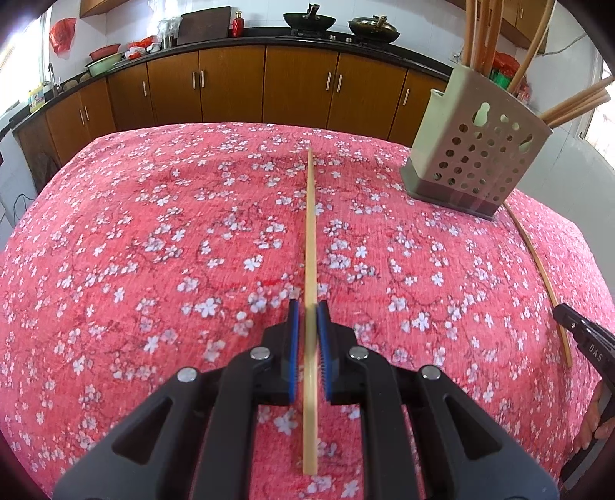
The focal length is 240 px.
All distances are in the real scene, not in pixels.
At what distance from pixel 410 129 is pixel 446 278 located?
138.2 centimetres

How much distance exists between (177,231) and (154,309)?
0.202 feet

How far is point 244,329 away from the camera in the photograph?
0.117 m

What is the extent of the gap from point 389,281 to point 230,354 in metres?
0.107

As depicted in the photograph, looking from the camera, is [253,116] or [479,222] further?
[253,116]

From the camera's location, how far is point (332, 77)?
1002mm

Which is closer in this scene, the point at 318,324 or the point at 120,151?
the point at 318,324

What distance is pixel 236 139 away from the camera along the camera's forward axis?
9.77 inches

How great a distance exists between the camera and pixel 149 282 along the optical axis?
0.125 metres

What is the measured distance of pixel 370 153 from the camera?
0.258 metres

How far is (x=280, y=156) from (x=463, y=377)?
0.246 meters

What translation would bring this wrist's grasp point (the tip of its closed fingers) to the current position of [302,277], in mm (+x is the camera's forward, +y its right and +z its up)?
(12, -2, 19)

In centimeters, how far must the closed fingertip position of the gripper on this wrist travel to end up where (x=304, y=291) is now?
1.3

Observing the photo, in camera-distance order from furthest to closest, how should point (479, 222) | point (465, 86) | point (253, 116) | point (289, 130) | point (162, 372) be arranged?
point (253, 116), point (289, 130), point (479, 222), point (465, 86), point (162, 372)

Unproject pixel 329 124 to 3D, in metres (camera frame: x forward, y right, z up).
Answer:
(1.223, 0.135, 0.733)

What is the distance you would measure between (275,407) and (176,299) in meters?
0.081

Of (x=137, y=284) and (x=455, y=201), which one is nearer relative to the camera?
(x=137, y=284)

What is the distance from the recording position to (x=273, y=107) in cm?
114.9

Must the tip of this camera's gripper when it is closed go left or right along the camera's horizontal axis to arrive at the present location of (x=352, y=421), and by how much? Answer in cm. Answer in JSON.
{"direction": "right", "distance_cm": 2.3}

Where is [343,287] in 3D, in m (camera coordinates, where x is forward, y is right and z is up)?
(0.141, 0.023, -0.022)

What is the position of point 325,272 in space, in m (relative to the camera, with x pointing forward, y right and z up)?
(0.147, 0.012, -0.013)

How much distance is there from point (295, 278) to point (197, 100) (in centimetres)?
145.3

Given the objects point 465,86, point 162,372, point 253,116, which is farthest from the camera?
point 253,116

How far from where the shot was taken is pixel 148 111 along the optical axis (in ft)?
3.549

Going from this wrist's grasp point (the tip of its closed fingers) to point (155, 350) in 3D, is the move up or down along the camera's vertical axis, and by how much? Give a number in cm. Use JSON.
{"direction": "down", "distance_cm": 1.9}

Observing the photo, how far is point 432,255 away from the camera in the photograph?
6.59 inches

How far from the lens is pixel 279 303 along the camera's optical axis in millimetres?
130
